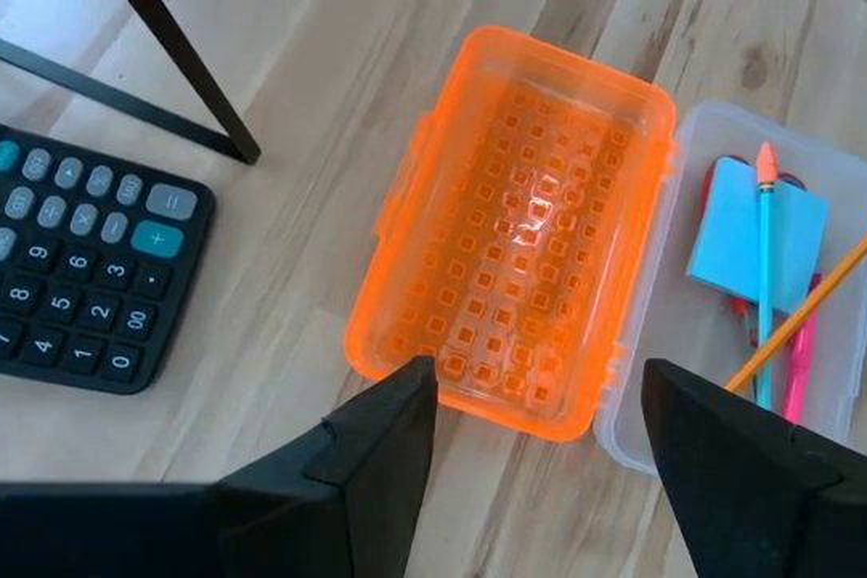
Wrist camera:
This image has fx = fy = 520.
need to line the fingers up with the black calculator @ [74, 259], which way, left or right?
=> Left.
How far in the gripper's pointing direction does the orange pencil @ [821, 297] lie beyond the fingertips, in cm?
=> About 18.3 cm.
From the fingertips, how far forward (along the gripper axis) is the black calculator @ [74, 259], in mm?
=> About 156 mm.
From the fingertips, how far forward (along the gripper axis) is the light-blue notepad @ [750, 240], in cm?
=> About 20.3 cm.
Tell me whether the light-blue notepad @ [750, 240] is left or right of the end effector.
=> Right.
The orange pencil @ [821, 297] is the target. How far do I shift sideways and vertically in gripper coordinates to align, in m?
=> Right: 0.173 m, down: 0.049 m.
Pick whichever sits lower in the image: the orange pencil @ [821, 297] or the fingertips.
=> The fingertips.
